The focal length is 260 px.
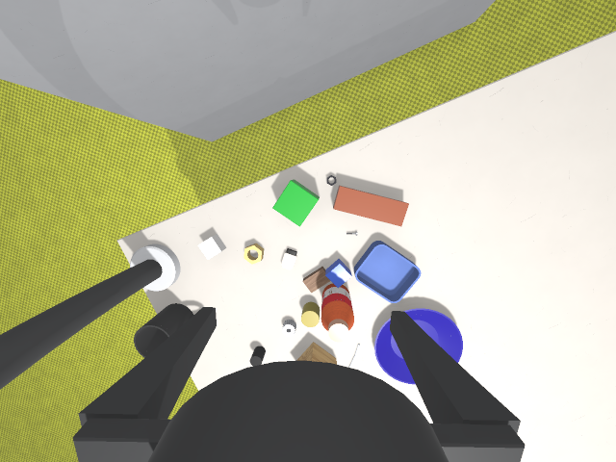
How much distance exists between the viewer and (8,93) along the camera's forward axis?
3.997 ft

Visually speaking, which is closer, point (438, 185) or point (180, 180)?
point (438, 185)

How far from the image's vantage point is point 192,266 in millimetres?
507

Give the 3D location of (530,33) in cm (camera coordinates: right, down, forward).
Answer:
(87.6, -77.7, 102.2)

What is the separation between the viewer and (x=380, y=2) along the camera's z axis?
25.10 inches

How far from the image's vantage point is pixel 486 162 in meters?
0.430

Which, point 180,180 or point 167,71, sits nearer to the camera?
point 167,71

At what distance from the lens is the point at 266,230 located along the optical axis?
0.481 metres

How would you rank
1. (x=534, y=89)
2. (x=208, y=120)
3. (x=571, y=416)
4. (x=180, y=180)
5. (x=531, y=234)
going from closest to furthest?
(x=534, y=89)
(x=531, y=234)
(x=571, y=416)
(x=208, y=120)
(x=180, y=180)

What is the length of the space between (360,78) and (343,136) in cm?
24.0

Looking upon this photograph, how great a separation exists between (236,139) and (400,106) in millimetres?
736

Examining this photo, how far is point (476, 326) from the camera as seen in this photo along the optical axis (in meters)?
0.491

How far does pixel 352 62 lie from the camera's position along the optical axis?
935 mm

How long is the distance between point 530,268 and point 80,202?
5.790 feet

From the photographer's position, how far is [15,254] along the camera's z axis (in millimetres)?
1392

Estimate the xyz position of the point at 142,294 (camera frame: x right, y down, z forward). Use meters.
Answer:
(-0.880, 0.336, 1.386)

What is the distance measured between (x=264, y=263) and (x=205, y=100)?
57.5 cm
